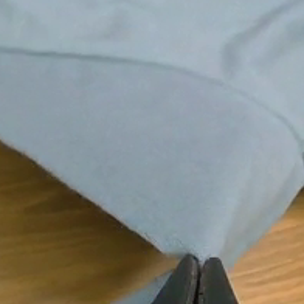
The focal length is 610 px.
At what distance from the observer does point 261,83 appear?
0.409m

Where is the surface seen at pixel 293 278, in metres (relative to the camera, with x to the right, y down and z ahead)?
(0.095, 0.084, 0.394)

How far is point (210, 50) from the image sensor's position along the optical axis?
401 mm

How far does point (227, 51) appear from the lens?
0.406 metres

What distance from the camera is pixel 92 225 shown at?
354mm

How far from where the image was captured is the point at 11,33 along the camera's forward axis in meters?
0.352

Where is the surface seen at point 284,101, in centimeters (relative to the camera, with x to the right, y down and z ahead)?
(9.1, -3.5, 41.3)

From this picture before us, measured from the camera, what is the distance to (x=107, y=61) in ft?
1.221

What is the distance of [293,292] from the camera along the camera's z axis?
1.286 feet

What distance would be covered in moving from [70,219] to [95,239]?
18 mm

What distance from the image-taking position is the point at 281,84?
41.8cm

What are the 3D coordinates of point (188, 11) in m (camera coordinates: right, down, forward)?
(0.025, -0.092, 0.408)

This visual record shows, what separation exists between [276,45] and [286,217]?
122mm

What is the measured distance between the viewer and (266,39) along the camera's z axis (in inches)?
16.64
